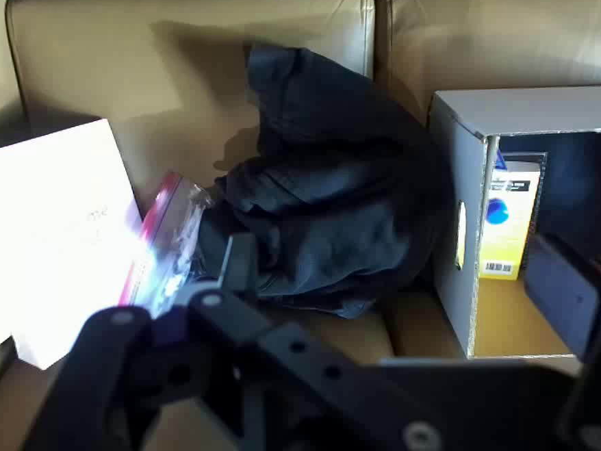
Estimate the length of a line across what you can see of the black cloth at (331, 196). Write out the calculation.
Actual size: about 36.8 cm
Edge pixels: (300, 307), (366, 78)
Size in pixels = sqrt((366 - 300)^2 + (307 - 78)^2) = 238 px
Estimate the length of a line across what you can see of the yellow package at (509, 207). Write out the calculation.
Actual size: about 22.0 cm
Edge pixels: (496, 279), (518, 162)
Size in pixels = sqrt((518 - 496)^2 + (279 - 162)^2) = 119 px
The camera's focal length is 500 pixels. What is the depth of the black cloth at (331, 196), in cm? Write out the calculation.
Distance = focal length * actual size / size in pixels = 500 * 36.8 / 238 = 77.3 cm
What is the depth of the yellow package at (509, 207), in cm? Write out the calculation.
Distance = focal length * actual size / size in pixels = 500 * 22.0 / 119 = 92.4 cm
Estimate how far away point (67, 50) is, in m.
0.812
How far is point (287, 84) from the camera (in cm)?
72.0
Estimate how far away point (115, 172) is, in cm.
83.6
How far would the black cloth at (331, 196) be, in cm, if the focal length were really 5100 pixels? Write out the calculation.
Distance = focal length * actual size / size in pixels = 5100 * 36.8 / 238 = 788.6 cm
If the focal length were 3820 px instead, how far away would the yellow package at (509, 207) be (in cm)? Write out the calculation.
Distance = focal length * actual size / size in pixels = 3820 * 22.0 / 119 = 706.2 cm
